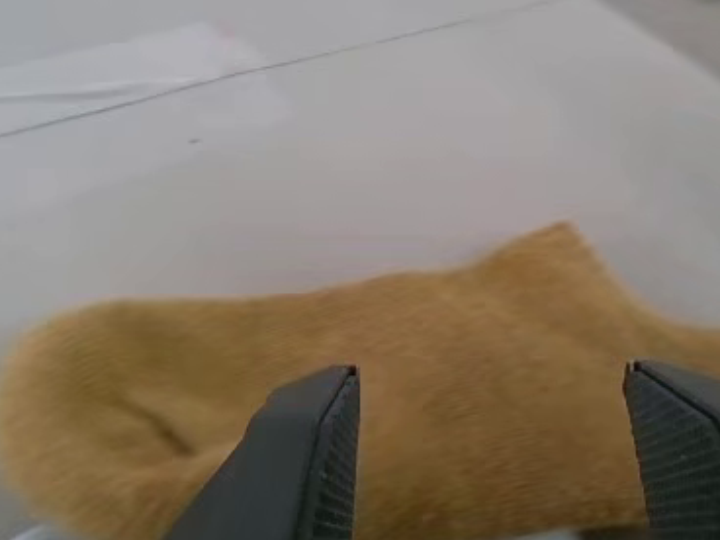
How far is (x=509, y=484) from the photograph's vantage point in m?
0.154

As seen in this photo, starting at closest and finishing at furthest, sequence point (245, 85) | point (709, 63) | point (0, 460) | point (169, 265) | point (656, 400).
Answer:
1. point (656, 400)
2. point (0, 460)
3. point (169, 265)
4. point (245, 85)
5. point (709, 63)

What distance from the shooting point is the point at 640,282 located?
0.216m

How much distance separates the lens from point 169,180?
21.9 centimetres

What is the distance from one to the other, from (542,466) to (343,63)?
0.172 metres

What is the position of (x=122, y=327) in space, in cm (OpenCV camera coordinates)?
(-5.1, 1.3, 17.2)

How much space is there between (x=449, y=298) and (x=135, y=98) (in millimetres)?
119

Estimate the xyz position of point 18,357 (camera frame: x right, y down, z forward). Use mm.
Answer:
(-69, 18, 162)

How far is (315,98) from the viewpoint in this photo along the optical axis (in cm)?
25.9

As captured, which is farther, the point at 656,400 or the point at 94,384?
the point at 94,384

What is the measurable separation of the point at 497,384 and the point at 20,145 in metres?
0.145

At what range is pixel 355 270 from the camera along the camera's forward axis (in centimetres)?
20.1

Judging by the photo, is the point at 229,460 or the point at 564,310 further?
the point at 564,310

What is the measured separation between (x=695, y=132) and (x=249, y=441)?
261 mm

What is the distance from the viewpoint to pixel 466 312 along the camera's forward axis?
7.47 inches

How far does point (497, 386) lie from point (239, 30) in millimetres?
172

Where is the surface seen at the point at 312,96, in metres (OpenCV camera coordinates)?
(-0.015, -0.057, 0.260)

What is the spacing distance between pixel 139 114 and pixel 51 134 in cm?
2.6

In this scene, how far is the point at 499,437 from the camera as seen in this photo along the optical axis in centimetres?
16.1

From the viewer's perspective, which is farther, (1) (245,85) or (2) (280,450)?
(1) (245,85)

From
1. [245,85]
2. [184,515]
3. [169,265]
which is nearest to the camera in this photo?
[184,515]

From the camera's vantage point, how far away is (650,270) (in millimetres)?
221

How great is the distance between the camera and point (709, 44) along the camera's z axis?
0.348 m
